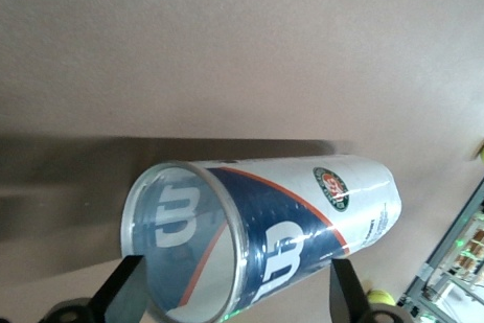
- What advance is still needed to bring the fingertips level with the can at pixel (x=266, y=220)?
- 0.2 in.
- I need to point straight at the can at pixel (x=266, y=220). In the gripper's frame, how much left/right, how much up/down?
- Right: 0.4 in; up: 1.1 in.
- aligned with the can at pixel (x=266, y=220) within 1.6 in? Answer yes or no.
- Yes.
